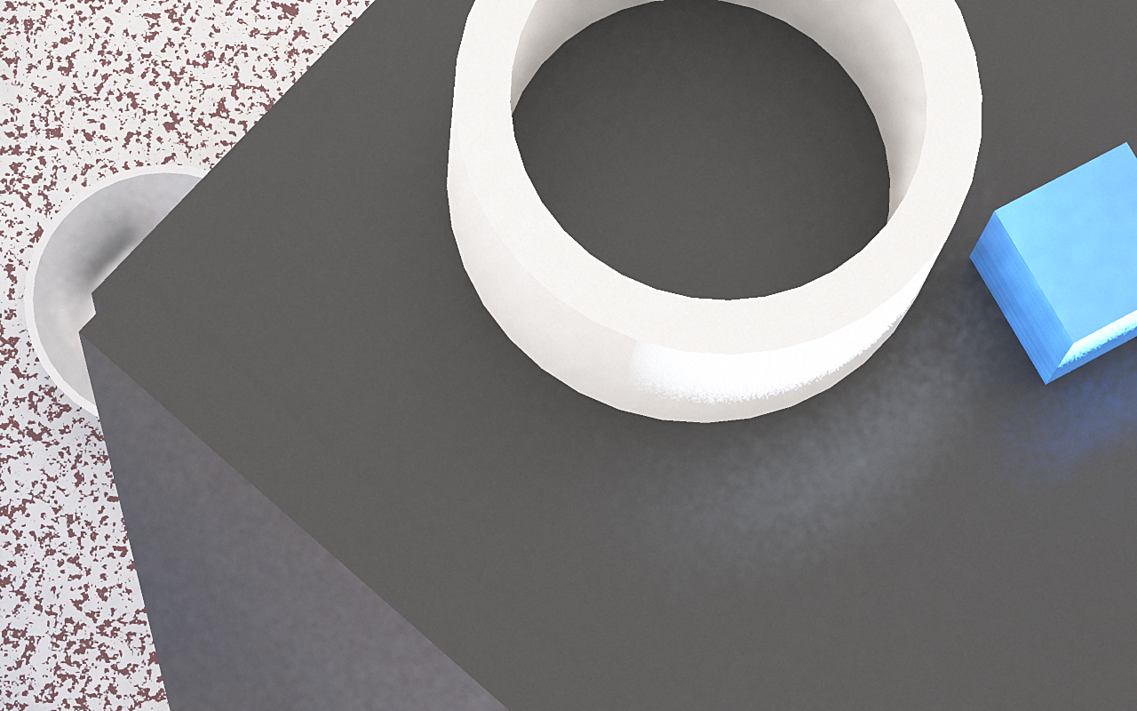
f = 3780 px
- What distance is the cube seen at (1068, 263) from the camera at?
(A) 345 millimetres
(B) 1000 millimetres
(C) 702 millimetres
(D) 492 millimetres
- (C)
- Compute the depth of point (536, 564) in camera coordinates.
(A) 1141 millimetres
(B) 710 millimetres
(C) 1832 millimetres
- (B)
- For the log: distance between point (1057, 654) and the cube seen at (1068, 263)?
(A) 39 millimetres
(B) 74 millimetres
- (B)
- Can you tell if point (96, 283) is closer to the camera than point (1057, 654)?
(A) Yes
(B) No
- (B)
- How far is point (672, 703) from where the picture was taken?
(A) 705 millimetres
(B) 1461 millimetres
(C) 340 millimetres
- (A)
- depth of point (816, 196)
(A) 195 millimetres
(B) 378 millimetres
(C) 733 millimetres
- (C)
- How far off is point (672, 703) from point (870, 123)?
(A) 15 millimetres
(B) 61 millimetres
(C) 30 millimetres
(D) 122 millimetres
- (D)
